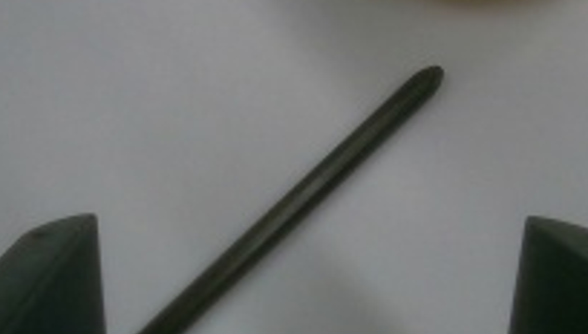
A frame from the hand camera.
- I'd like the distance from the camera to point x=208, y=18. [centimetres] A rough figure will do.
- 17 centimetres
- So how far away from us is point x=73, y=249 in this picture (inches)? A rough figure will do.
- 3 inches
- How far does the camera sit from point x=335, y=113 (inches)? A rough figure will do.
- 7 inches
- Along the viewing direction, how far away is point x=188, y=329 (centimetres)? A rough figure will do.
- 15 centimetres
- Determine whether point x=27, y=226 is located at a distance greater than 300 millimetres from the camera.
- nope
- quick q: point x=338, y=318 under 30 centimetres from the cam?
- yep
